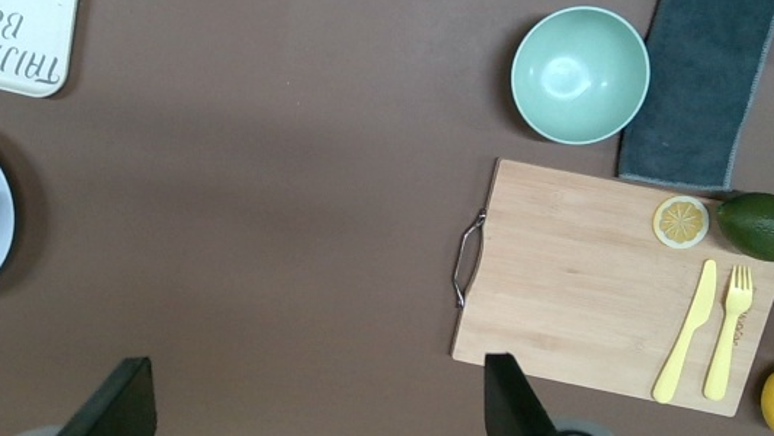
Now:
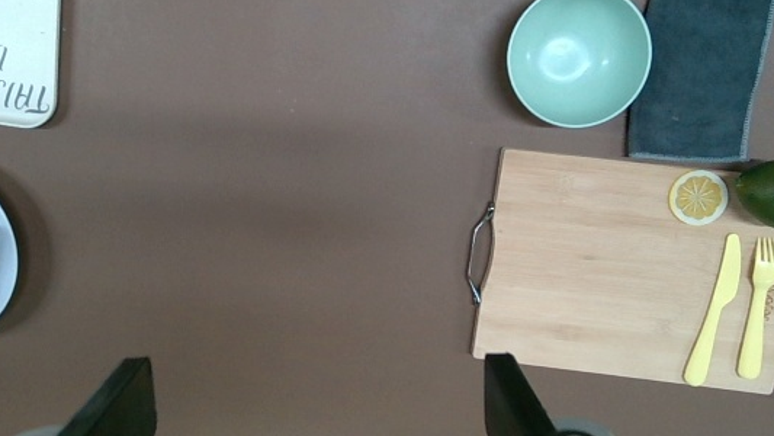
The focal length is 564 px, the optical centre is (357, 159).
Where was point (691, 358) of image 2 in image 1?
[661, 376]
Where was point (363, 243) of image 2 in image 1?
[356, 238]
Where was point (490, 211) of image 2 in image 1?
[481, 218]
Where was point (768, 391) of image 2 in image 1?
[731, 414]
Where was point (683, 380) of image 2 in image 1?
[651, 396]
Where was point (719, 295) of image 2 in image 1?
[692, 318]
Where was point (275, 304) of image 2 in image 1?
[263, 291]
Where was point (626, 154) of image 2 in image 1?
[616, 175]
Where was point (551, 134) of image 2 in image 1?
[546, 148]
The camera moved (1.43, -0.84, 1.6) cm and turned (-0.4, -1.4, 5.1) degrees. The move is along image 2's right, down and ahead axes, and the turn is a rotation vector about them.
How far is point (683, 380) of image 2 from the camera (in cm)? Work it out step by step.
Match in image 1: (651, 396)
Lens distortion: small
With the camera's turn undone = (651, 396) rotated by (0.4, 1.4, -5.1) degrees = (688, 367)
Parallax in y = 367 − 380 = -13 px
Pixels from centre = 367 − 159 = 208 px
Depth = (focal length × move down − pixels from centre × move ahead) / parallax = (564 × (-0.84) − 208 × 1.6) / (-13) = (-473.76 − 332.8) / (-13) = -806.56 / (-13) = 62.0 cm
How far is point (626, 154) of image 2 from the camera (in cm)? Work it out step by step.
Match in image 1: (616, 175)
Lens distortion: small
With the camera's turn undone = (616, 175) rotated by (0.4, 1.4, -5.1) degrees = (633, 147)
Parallax in x = 633 − 626 = 7 px, too small to triangulate
Estimated depth ≈ 58.6 cm
